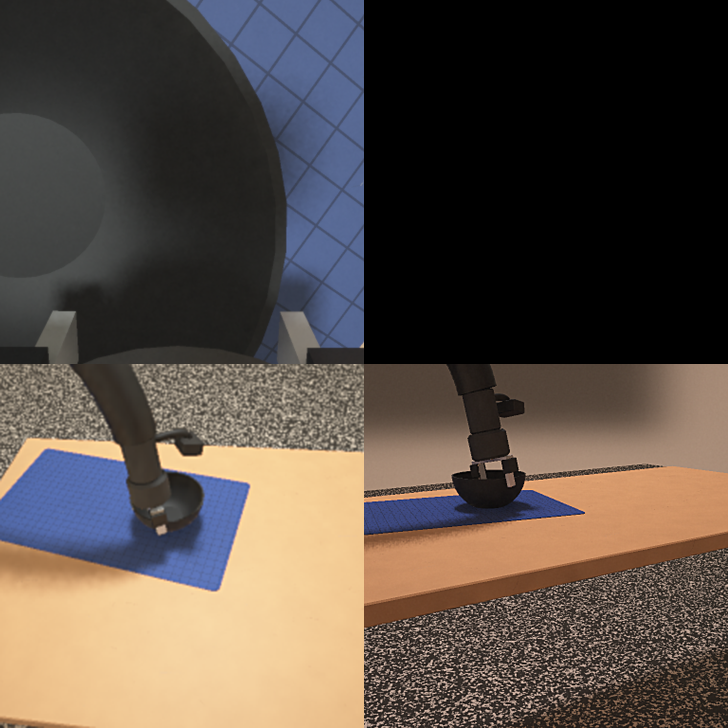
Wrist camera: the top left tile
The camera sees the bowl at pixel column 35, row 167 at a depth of 17.0 cm.
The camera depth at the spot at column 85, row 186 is 17.4 cm.
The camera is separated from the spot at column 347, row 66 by 18.7 cm.
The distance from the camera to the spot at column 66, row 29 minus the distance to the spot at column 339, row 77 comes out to -4.2 cm.
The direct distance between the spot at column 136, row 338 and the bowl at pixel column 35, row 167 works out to 6.9 cm.
